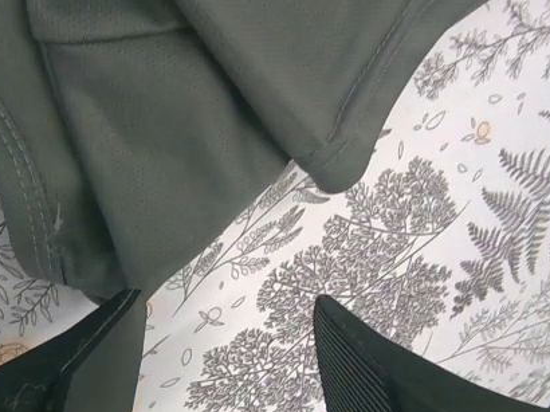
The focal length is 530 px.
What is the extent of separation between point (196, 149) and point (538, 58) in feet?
0.59

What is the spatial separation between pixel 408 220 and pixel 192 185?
119mm

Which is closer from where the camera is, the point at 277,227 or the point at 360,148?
the point at 360,148

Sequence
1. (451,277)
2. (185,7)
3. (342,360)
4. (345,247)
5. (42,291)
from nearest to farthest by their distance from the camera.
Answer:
1. (342,360)
2. (185,7)
3. (42,291)
4. (345,247)
5. (451,277)

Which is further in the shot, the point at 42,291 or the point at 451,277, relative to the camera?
the point at 451,277

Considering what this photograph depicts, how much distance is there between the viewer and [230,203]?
6.58 inches

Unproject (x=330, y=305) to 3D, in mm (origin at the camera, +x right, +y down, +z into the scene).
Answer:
(14, 25, 132)

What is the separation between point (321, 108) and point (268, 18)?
0.03 metres

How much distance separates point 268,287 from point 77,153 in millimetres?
97

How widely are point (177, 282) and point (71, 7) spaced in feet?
0.32

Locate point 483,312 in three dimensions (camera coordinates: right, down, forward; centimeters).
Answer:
(11.5, 5.9, 29.8)

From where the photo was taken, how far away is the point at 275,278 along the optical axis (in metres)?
0.21

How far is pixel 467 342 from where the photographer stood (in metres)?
0.30

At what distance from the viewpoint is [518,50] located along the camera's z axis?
24.5cm

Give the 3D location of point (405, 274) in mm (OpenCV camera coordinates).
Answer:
(61, 33, 253)

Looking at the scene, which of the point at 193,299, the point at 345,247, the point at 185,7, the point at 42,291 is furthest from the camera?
the point at 345,247

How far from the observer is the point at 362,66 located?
0.562 feet

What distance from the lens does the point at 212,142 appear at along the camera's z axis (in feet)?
0.52

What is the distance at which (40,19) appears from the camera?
0.13 meters

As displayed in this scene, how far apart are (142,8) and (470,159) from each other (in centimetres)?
17.0

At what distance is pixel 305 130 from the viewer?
0.16 meters

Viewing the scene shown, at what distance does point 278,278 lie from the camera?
8.34 inches

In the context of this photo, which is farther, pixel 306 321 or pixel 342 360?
pixel 306 321
